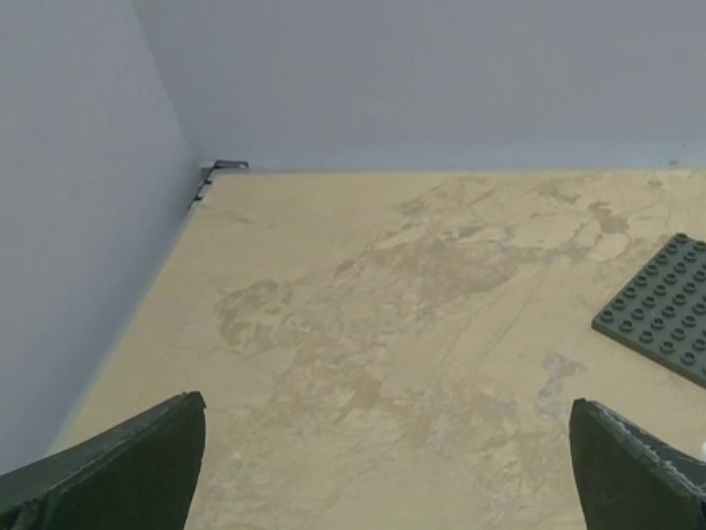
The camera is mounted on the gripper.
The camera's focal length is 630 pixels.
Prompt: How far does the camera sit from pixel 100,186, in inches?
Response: 23.1 inches

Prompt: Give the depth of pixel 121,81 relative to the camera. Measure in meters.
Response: 0.619 meters

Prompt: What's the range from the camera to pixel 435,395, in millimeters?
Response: 432 millimeters

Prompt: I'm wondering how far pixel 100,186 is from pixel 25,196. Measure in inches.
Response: 3.5 inches

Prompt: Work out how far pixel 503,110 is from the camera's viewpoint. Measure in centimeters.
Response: 62.3 centimeters

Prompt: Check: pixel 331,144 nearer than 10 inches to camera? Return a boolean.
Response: false

